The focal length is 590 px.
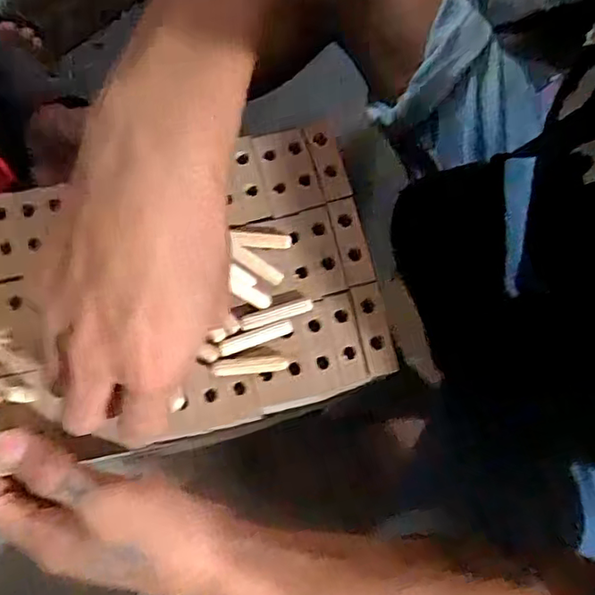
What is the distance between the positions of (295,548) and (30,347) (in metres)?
0.176

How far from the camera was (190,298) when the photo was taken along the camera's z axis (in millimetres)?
229

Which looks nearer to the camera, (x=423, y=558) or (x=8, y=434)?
(x=8, y=434)

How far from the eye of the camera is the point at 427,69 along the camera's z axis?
547mm

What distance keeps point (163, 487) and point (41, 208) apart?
167 millimetres

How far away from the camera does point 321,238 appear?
0.334m

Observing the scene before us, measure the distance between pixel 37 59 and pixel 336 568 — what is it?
77.6 cm

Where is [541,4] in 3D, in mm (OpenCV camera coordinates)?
(351, -421, 851)

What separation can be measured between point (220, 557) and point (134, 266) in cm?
15.4

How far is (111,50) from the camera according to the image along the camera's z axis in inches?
34.69

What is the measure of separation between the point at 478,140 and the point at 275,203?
0.296 m

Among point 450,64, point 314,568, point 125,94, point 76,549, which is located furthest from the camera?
point 450,64

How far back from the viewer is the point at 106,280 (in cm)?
21.7

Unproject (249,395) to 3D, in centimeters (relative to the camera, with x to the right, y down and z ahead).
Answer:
(-2.5, 5.2, 31.6)

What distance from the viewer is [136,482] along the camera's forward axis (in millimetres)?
282

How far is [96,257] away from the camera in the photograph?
21.8 cm

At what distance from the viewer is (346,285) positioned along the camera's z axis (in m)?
0.328

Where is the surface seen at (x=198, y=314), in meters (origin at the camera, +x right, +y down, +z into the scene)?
(-0.039, 0.007, 0.233)

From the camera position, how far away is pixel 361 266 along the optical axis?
33.1cm

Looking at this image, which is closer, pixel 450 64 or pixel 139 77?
pixel 139 77

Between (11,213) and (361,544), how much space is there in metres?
0.267

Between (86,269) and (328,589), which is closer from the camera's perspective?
(86,269)

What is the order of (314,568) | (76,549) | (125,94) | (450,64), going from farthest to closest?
1. (450,64)
2. (314,568)
3. (76,549)
4. (125,94)
